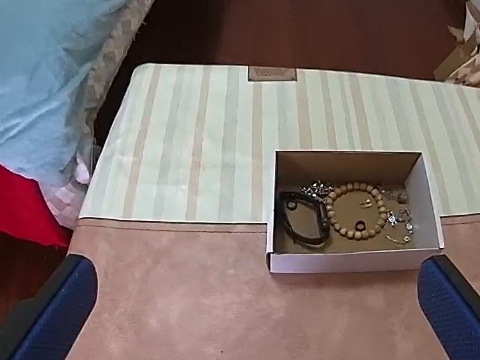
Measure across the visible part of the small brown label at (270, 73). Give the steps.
True size ~ 7.5 cm
Edge pixels: (248, 73), (296, 73)
Size in the image = 296 - 248 = 48 px
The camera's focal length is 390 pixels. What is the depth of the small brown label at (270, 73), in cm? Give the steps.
Distance from the camera = focal length * true size / size in the image = 390 * 7.5 / 48 = 60.9 cm
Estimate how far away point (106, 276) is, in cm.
42.1
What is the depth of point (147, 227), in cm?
45.9
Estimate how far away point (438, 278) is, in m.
0.096
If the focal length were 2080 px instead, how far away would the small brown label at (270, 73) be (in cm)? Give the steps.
Distance from the camera = focal length * true size / size in the image = 2080 * 7.5 / 48 = 325.0 cm
